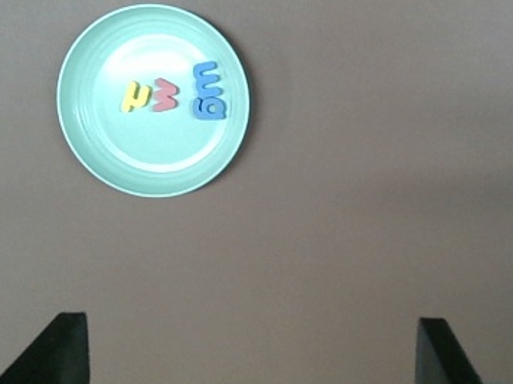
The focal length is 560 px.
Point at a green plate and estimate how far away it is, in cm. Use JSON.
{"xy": [154, 88], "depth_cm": 59.2}
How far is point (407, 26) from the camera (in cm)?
58.2
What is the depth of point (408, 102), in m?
0.593
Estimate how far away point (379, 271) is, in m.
0.618
